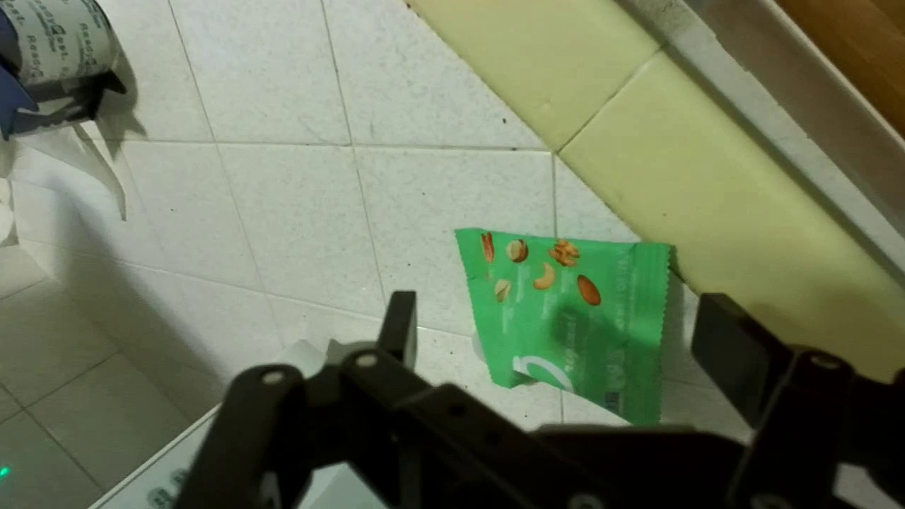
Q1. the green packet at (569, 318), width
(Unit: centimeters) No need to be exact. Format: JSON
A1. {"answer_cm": 7}

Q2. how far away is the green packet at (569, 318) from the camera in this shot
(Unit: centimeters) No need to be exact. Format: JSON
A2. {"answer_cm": 23}

